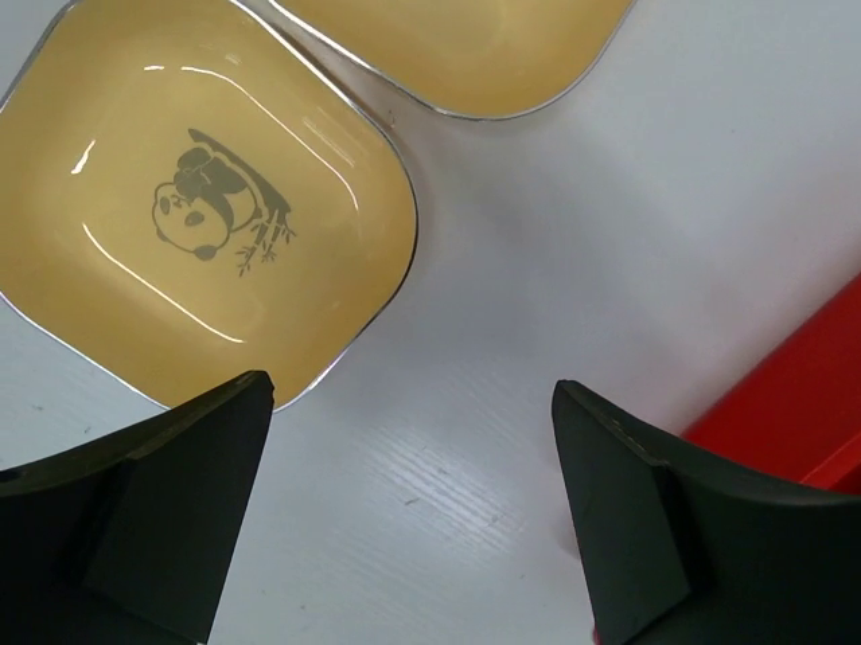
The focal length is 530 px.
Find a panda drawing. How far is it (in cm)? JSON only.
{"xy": [217, 198], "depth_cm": 22.1}
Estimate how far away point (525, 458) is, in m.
0.283
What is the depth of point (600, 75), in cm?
21.7
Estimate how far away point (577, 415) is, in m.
0.124
